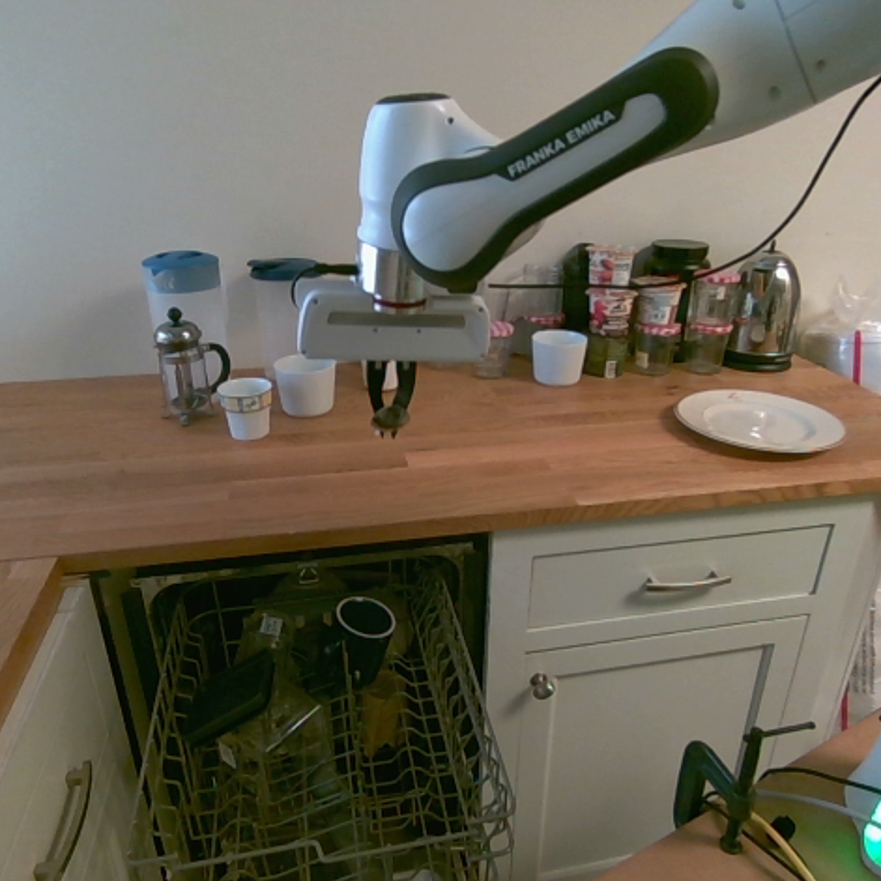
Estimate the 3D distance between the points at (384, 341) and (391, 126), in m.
0.217
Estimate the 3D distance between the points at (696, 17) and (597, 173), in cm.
12.3
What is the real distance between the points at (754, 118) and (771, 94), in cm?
2.0
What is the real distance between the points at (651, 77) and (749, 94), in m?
0.072
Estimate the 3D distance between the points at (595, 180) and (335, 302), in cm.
30.8
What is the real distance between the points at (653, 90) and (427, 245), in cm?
19.9
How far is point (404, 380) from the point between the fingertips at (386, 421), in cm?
6.3
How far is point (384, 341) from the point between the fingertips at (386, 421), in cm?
11.2
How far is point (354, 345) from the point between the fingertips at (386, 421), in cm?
11.5
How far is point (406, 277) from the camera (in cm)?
74.1
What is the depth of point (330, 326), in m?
0.785
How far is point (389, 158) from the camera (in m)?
0.685
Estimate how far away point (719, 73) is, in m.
0.526
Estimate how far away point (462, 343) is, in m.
0.817
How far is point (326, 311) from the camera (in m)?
0.776
